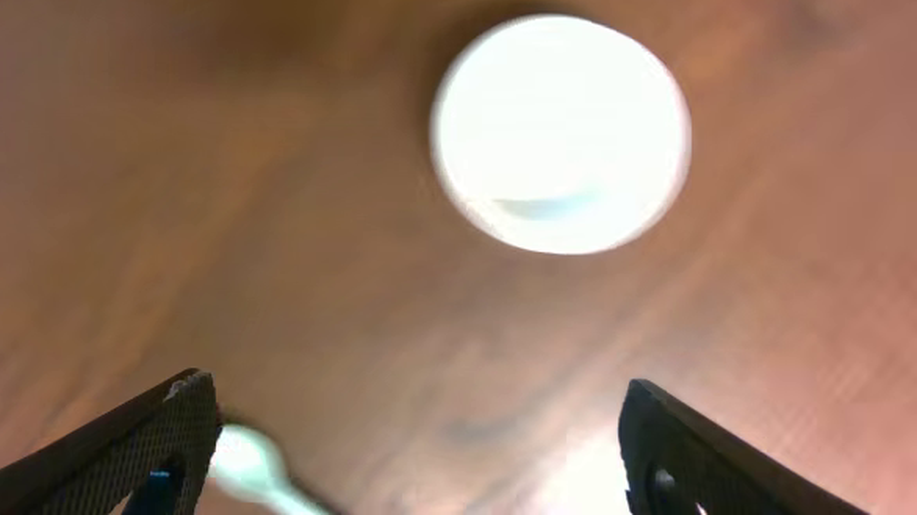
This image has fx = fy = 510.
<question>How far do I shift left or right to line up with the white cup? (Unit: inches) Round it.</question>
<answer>3 inches right</answer>
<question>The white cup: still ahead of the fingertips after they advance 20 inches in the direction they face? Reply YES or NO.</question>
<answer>NO</answer>
